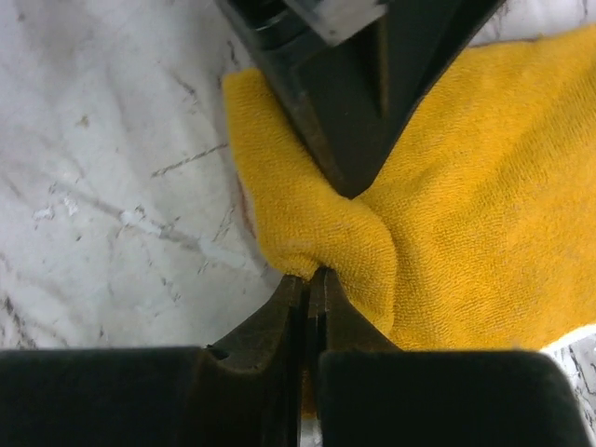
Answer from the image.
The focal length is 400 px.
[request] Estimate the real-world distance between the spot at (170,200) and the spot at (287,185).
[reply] 4.4 centimetres
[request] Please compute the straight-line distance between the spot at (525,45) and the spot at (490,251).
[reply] 9.0 centimetres
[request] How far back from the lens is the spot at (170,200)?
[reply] 14.7 centimetres
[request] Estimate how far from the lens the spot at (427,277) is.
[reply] 14.9 centimetres
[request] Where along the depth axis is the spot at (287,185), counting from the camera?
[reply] 13.2 centimetres
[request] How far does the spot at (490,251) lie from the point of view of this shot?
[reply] 15.7 centimetres
